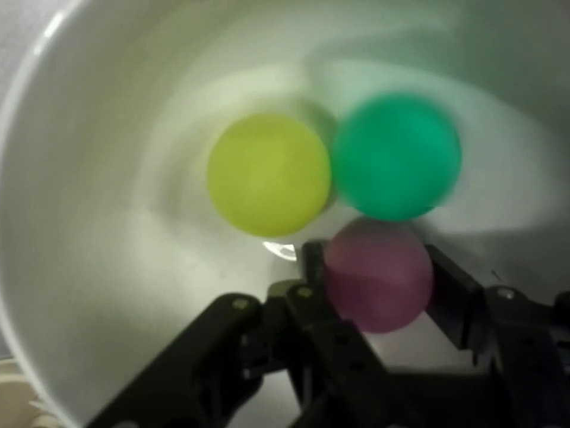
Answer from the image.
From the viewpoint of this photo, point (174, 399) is 9 centimeters away.
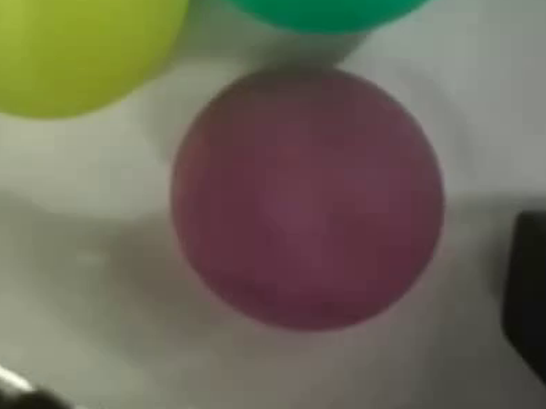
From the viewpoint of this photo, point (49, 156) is 17 centimeters away.
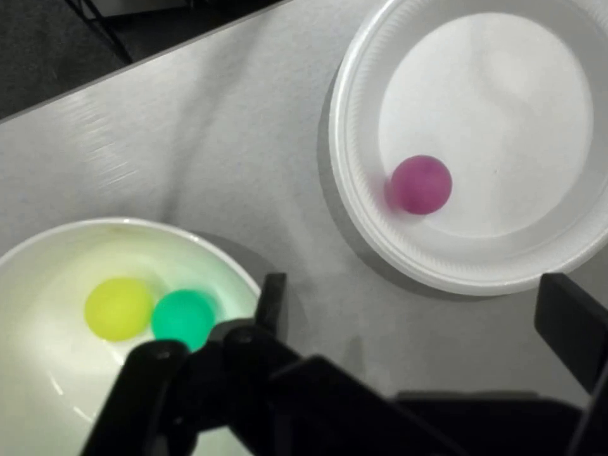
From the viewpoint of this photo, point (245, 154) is 31 centimeters away.
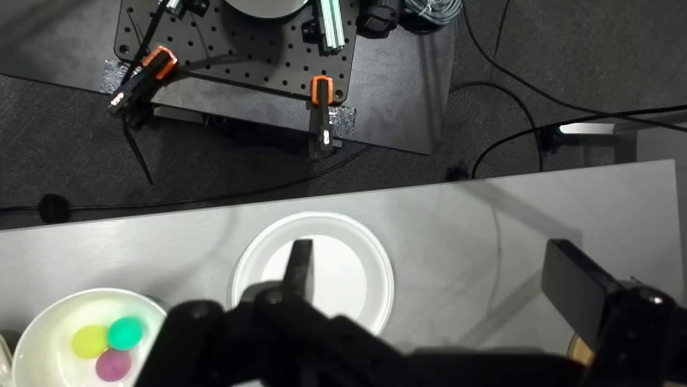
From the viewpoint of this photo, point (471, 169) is 151 centimeters away.
